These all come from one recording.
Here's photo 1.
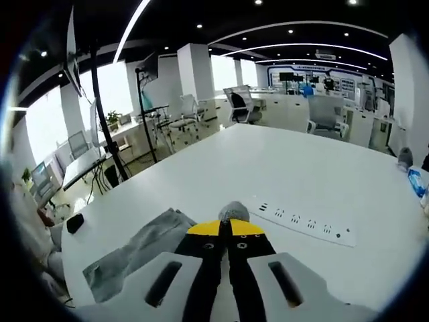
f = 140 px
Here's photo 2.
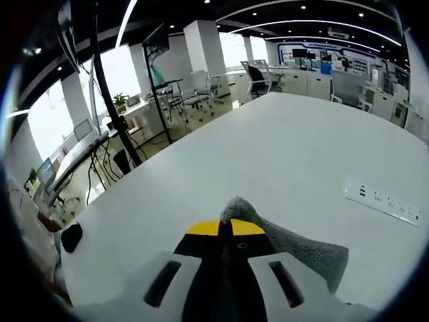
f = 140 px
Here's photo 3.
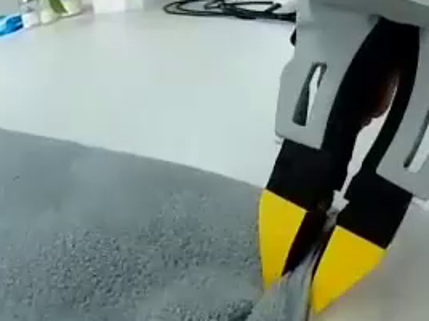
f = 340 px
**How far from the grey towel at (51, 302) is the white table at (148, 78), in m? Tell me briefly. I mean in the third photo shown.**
Estimated: 0.26 m.

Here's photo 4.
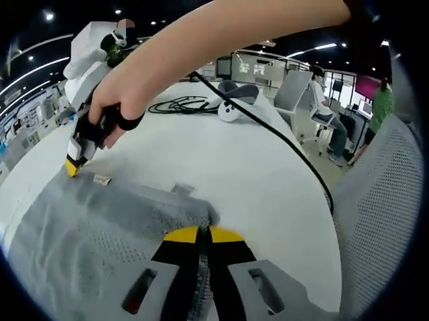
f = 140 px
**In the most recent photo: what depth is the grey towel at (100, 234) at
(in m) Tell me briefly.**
About 0.10 m.

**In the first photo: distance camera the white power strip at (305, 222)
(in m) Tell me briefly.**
Somewhere near 0.25 m.

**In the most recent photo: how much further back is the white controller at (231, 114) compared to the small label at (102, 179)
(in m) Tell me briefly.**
By about 0.17 m.

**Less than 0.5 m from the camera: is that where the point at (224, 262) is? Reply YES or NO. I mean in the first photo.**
YES

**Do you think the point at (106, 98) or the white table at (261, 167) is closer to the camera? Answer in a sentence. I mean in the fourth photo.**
That would be the point at (106, 98).

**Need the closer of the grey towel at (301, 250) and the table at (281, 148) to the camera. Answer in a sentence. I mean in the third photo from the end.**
The grey towel is closer.

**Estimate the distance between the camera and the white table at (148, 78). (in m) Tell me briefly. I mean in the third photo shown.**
Close to 0.34 m.

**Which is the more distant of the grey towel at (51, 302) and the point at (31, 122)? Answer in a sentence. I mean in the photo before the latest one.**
I think the point at (31, 122).

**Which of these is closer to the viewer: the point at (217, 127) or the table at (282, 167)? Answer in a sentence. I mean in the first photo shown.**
I'd say the table at (282, 167).

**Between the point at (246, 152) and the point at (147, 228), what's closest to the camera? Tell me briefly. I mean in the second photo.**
Closer: the point at (147, 228)

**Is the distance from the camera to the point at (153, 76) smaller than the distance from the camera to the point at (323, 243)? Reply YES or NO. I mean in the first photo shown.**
NO

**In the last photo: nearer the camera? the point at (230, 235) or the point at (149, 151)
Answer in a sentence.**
The nearer one is the point at (230, 235).

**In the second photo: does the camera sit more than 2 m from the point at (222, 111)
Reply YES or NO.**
YES

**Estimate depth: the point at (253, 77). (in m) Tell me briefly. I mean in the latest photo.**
Estimated at 5.22 m.

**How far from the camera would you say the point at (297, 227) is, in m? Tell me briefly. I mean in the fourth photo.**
0.12 m.

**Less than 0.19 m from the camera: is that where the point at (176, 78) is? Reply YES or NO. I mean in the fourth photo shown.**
YES

